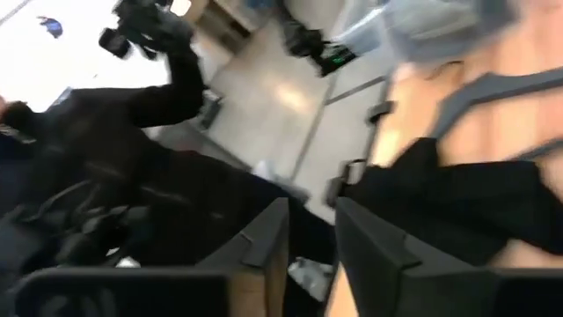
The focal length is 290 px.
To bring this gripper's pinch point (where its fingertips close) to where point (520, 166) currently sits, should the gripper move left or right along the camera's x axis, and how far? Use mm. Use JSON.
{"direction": "right", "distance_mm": 216}

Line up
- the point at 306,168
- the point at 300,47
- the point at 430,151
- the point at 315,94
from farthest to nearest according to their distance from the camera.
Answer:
the point at 315,94 > the point at 306,168 > the point at 300,47 > the point at 430,151

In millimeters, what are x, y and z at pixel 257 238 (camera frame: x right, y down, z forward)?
(-6, 19, 71)

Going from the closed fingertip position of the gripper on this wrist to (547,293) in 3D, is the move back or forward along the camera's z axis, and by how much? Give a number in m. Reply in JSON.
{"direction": "back", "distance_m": 0.074}

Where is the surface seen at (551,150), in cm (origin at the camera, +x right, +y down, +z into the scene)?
(26.5, -1.1, 27.7)

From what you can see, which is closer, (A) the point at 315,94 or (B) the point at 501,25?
(B) the point at 501,25

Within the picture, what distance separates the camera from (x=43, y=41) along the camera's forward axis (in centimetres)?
347.6

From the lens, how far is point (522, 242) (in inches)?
9.85

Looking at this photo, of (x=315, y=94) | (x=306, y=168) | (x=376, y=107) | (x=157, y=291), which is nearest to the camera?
(x=157, y=291)

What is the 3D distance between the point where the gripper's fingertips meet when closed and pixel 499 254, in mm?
243

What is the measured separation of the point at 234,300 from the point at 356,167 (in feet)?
1.540

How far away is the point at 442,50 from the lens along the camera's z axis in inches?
18.08

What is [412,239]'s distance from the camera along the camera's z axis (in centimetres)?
7.0

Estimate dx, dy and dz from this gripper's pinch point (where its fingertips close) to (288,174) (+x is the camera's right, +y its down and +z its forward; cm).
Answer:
(4.3, 10.5, 239.3)

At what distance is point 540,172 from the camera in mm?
260

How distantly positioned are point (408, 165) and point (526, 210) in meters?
0.126

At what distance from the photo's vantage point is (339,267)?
0.416 meters

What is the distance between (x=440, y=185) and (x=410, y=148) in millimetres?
69

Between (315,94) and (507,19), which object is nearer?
(507,19)

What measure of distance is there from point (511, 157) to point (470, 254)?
0.123 m

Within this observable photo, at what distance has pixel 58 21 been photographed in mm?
3561

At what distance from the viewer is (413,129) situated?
17.63 inches

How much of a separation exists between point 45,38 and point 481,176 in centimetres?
473.8

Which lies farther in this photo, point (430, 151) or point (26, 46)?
point (26, 46)

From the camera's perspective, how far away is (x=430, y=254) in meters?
0.063

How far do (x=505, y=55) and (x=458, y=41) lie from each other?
7.2 centimetres

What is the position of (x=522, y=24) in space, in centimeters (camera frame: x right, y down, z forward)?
(33.2, -19.0, 39.0)
